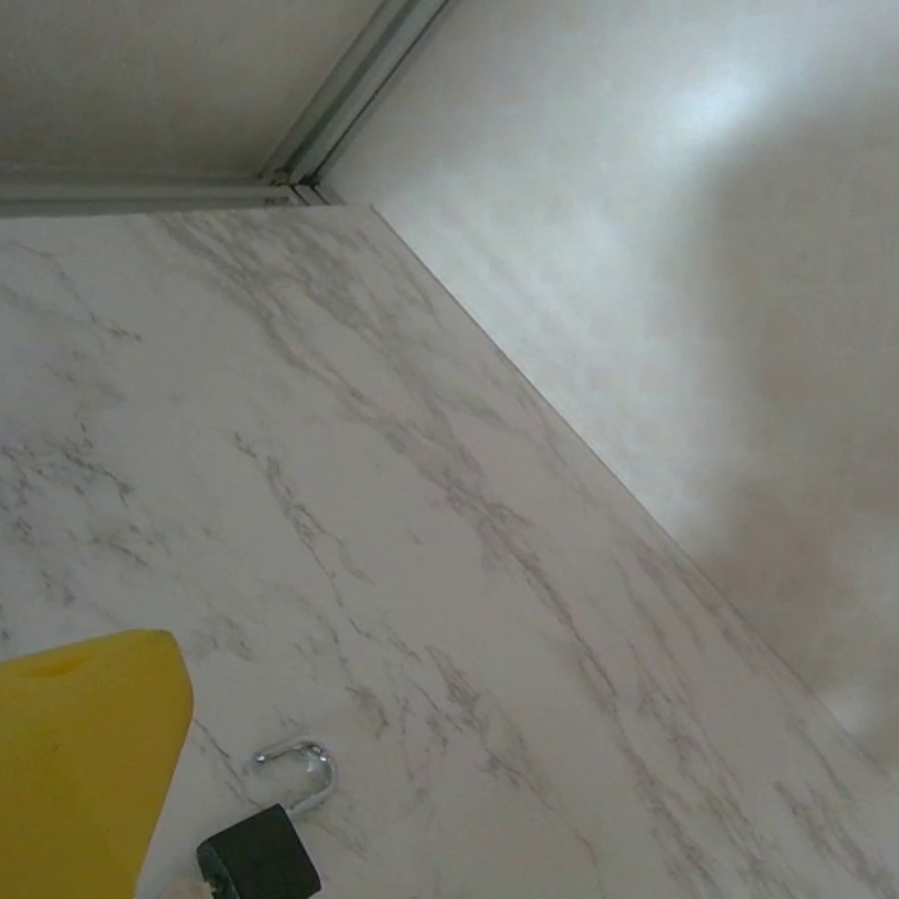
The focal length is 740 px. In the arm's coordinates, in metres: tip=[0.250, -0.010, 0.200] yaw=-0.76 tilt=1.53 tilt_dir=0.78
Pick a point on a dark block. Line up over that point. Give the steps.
Dark block: pixel (259, 858)
Spot straight below the gripper: below the image
Gap right in the image ≈ 0.045 m
Gap up in the image ≈ 0.060 m
Image right, in the arm's axes = (cos(yaw), sin(yaw)) = (cos(-0.76), sin(-0.76)) = (0.725, -0.689)
Image up, in the arm's axes = (-sin(yaw), cos(yaw)) = (0.689, 0.725)
Move = gap right × image right + gap up × image up = 0.045 × (0.725, -0.689) + 0.060 × (0.689, 0.725) = (0.074, 0.012) m
Goal = tip + move = (0.250, -0.010) + (0.074, 0.012) = (0.324, 0.002) m
Length of the move = √(0.074² + 0.012²) = 0.075 m
Lined up to begin with (within 0.02 m)? 0.075 ≥ 0.02, so no
